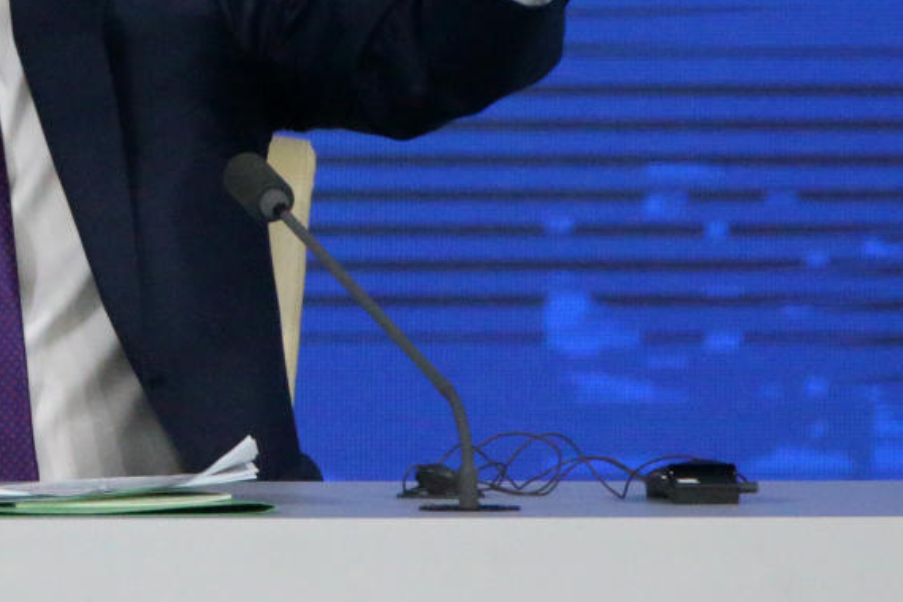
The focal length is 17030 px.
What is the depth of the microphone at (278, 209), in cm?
1307.7
